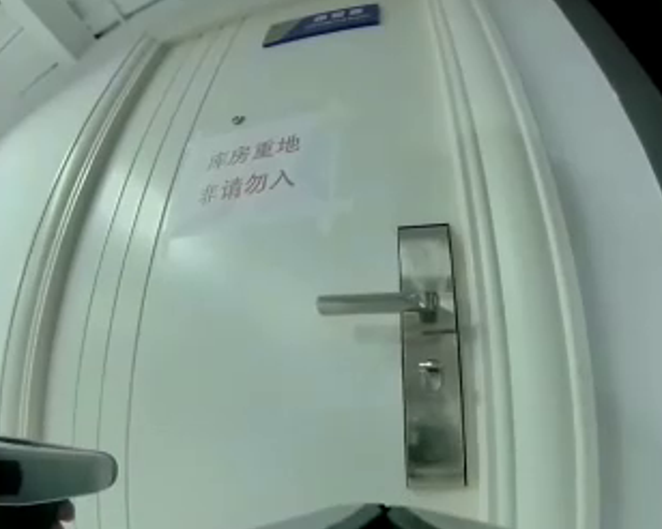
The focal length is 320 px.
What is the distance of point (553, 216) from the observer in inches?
12.86

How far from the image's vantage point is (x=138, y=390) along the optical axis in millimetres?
457

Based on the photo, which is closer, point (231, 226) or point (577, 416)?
point (577, 416)

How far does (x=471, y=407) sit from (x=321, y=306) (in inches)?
7.90

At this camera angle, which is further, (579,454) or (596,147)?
(596,147)

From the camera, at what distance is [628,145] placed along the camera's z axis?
0.36 metres

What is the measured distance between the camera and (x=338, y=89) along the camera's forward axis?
60.2 cm

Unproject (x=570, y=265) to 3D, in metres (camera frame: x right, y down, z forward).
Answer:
(0.257, -0.010, 0.297)

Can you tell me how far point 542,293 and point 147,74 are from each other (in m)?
1.14

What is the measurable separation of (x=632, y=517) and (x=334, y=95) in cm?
76.5

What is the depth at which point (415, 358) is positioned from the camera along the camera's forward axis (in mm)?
351

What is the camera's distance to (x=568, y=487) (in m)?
0.21

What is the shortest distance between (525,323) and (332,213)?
0.30 metres

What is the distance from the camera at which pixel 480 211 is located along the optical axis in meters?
0.38

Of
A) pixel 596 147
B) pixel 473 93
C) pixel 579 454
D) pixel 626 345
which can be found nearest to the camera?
pixel 579 454

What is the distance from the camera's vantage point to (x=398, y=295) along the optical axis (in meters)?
0.33

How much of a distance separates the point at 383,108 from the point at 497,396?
489mm

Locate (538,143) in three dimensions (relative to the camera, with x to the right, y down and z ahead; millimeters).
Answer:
(264, -174, 377)

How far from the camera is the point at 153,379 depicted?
1.494ft

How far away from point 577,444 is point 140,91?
1.21 m

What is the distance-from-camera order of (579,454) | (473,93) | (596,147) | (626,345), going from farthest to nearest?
(473,93) → (596,147) → (626,345) → (579,454)

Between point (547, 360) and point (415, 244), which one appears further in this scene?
point (415, 244)

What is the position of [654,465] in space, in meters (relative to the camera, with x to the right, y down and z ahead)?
(0.336, 0.195, 0.190)
